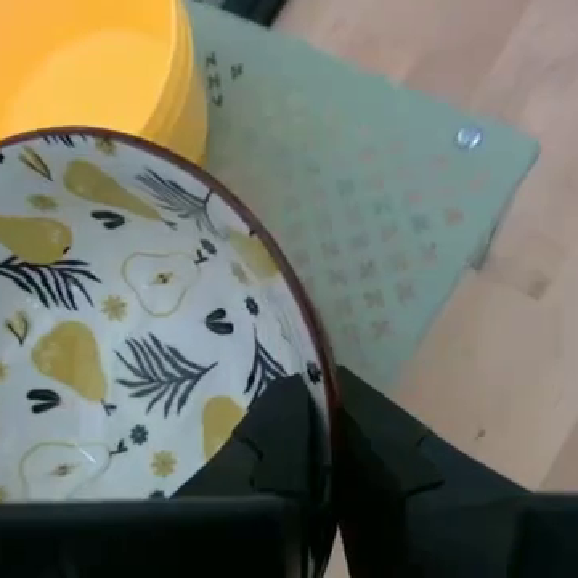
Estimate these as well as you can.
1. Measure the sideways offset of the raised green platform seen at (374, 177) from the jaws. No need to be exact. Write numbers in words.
right three centimetres
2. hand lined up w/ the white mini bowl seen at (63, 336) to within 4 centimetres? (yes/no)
no
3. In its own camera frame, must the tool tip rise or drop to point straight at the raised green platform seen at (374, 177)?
up
